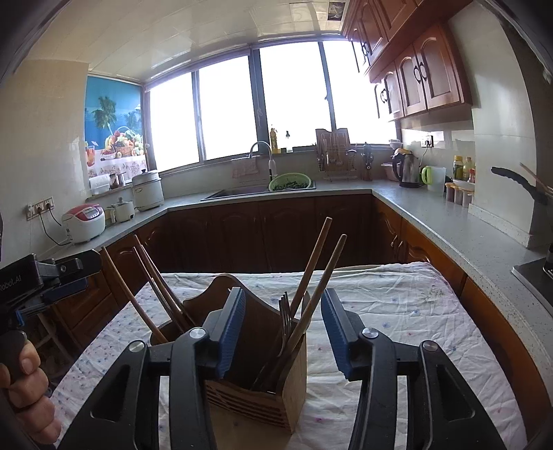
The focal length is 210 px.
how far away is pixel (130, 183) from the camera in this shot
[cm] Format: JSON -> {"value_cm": 162}
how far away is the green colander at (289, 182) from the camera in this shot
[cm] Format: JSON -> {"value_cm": 157}
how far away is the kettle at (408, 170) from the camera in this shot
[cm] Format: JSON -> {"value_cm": 115}
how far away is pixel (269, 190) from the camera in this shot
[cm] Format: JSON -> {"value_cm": 154}
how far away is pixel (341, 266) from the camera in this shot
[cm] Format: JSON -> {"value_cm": 139}
